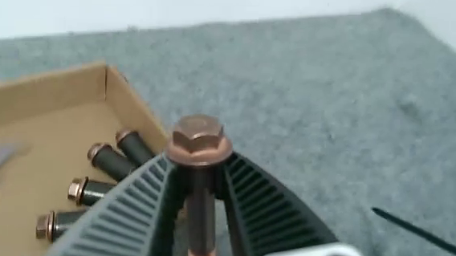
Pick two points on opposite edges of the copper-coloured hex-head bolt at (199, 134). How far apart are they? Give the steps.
Physical size: about 1.8 cm
Endpoints: (199, 114), (199, 166)
Size in the image = 166 - 114 = 52 px
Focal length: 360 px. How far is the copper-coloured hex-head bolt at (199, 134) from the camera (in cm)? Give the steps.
Distance from the camera = focal length * physical size / size in the image = 360 * 1.8 / 52 = 12.5 cm
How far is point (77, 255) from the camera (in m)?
0.078
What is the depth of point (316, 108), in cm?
43.0
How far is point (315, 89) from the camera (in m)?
0.455
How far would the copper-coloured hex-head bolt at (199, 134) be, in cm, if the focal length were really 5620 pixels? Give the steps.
Distance from the camera = focal length * physical size / size in the image = 5620 * 1.8 / 52 = 194.5 cm
